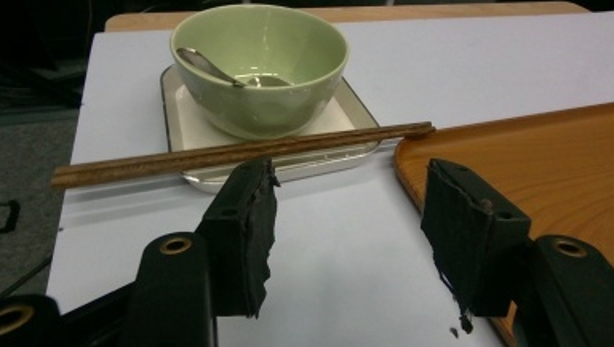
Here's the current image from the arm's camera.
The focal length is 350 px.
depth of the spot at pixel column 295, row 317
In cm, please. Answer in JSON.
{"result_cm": 17.5}
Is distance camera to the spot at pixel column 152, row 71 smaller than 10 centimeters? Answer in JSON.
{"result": false}
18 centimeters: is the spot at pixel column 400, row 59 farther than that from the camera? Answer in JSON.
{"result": true}
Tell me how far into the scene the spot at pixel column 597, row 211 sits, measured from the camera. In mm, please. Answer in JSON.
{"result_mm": 237}
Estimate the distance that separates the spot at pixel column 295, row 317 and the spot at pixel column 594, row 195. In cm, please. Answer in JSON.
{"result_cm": 23.8}
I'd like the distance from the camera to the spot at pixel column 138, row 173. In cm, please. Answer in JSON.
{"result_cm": 20.6}
